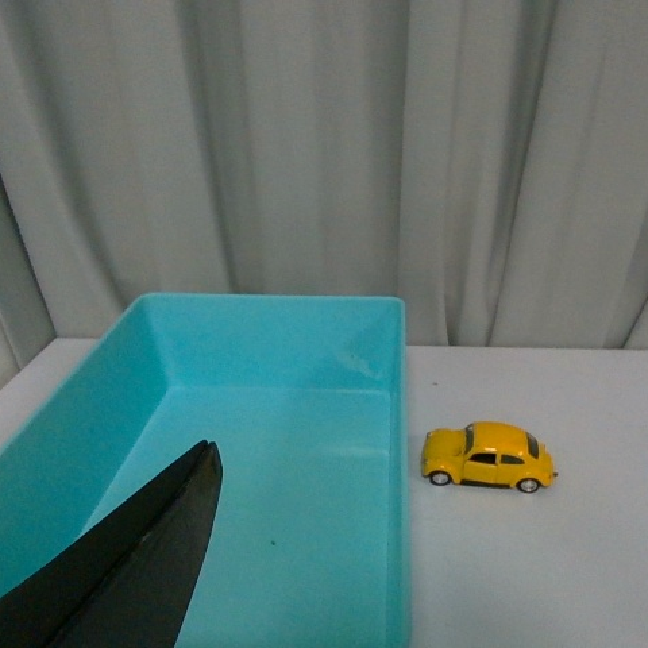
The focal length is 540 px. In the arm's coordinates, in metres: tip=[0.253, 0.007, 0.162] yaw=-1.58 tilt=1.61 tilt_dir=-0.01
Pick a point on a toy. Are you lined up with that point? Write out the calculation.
Toy: at (489, 458)
Where the gripper would land if lowered vertically: below the picture
Error right in the picture ~ 0.076 m
Error up in the picture ~ 0.226 m
Picture right, in the arm's axes = (cos(yaw), sin(yaw)) = (cos(-1.58), sin(-1.58)) = (-0.009, -1.000)
Picture up, in the arm's axes = (-sin(yaw), cos(yaw)) = (1.000, -0.009)
Move = error right * picture right + error up * picture up = 0.076 * (-0.009, -1.000) + 0.226 * (1.000, -0.009) = (0.225, -0.078) m
New position = tip + move = (0.253, 0.007) + (0.225, -0.078) = (0.478, -0.071) m
Length of the move = sqrt(0.225**2 + (-0.078)**2) = 0.238 m
Lined up (within 0.02 m)? 0.238 >= 0.02, so no
